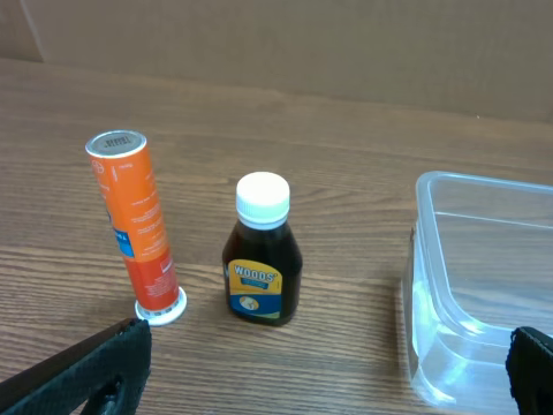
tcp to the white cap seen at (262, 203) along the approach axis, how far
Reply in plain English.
11.1 centimeters or so.
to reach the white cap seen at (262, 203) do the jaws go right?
No
